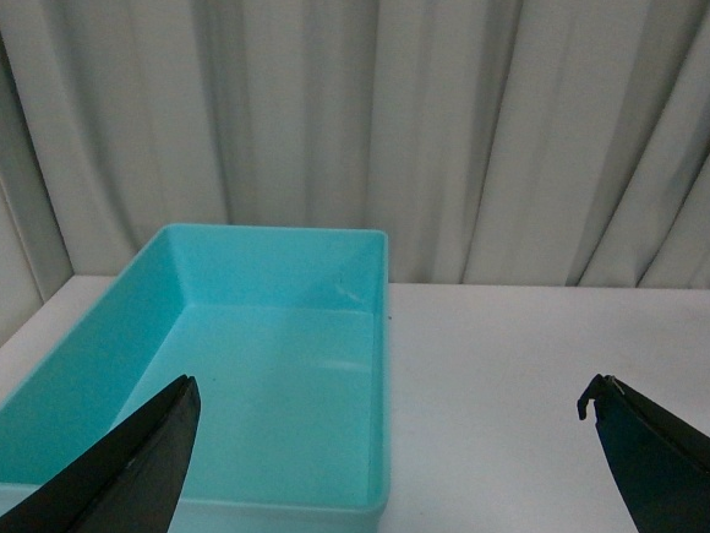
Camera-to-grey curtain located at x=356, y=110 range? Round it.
0.51 metres.
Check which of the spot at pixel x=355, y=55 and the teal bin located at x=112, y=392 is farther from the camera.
The spot at pixel x=355, y=55.
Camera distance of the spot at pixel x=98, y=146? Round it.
0.53 metres.
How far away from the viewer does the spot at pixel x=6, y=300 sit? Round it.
0.51 metres.
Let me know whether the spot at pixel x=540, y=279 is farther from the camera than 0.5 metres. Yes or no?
Yes.
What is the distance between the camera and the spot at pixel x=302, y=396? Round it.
0.44 metres.
